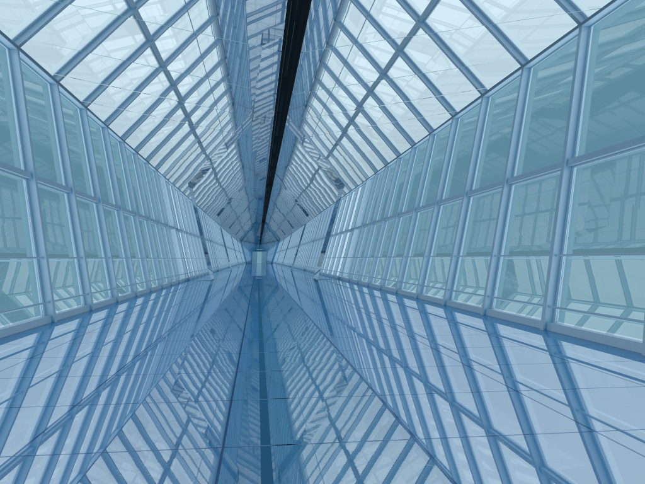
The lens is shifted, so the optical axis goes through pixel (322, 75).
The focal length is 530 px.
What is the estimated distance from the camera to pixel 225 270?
137ft

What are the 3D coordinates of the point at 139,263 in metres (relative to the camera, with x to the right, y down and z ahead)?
(-8.82, 9.06, 25.71)

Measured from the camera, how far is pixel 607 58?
44.5m

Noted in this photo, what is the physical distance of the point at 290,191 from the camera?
23.9m

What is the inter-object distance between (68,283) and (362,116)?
18154 mm

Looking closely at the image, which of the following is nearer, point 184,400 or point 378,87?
point 184,400

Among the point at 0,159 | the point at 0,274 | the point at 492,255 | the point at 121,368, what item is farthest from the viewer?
the point at 0,159

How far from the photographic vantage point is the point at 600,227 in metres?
36.6

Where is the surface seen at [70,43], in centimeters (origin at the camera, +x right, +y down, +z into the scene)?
(-409, -53, 864)

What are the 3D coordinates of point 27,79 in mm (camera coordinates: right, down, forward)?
(-18731, 213, 33850)

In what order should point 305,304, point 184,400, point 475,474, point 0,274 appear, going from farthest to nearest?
point 0,274 → point 305,304 → point 184,400 → point 475,474

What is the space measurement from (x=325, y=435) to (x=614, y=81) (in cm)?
4722

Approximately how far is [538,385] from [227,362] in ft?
8.87

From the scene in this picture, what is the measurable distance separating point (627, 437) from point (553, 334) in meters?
4.15

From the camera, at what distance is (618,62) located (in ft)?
147

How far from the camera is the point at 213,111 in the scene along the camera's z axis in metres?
11.1

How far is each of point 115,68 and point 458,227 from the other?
7.60 meters

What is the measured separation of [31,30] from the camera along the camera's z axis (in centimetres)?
841

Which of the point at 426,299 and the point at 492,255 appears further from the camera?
the point at 426,299

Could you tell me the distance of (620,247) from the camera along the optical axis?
36.8 m

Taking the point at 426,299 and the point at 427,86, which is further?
the point at 426,299

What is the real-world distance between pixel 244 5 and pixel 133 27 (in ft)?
7.19

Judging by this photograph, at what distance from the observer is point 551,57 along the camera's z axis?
4297 cm
